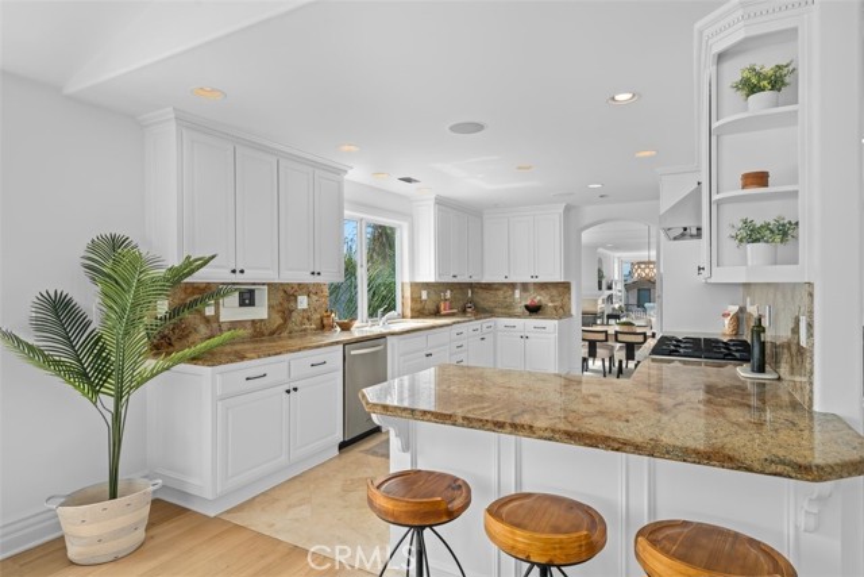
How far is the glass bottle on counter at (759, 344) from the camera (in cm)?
226.7
